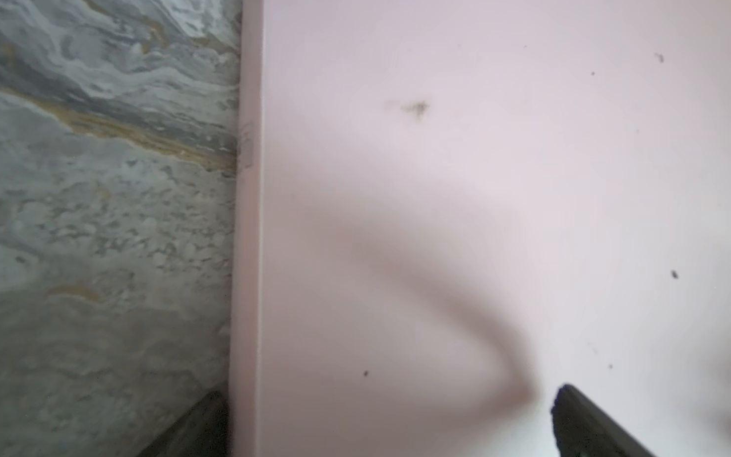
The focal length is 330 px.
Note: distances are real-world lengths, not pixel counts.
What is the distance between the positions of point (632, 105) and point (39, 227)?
21.3 centimetres

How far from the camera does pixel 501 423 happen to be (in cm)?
10.5

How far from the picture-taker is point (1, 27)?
8.4 cm

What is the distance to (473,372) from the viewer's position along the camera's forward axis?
104mm

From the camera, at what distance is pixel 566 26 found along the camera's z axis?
5.32 inches

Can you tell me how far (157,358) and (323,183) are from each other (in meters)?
0.065

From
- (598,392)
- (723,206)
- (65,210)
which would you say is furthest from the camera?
(723,206)

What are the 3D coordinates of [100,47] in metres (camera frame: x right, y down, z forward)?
(-0.071, -0.046, 0.094)

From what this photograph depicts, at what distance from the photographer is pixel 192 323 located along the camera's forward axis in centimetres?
10.4

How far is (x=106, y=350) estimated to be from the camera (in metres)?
0.093

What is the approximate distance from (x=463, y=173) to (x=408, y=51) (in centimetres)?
4.1

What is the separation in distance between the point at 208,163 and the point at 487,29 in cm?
10.7

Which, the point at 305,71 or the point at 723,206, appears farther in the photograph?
the point at 723,206

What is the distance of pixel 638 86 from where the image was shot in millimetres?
145

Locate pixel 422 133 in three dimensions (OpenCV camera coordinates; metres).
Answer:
(0.018, -0.028, 0.103)

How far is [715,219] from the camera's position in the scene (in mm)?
145

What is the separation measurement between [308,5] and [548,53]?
9.5 centimetres

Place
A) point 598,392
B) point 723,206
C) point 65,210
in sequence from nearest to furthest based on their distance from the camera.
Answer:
1. point 65,210
2. point 598,392
3. point 723,206

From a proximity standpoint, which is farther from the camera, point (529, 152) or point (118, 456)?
point (529, 152)

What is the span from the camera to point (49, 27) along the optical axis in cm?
8.9

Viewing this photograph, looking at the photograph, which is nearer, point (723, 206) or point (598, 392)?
point (598, 392)

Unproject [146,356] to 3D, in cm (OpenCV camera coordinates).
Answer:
(-6.0, 3.3, 9.8)

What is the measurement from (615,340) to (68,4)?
0.629 ft
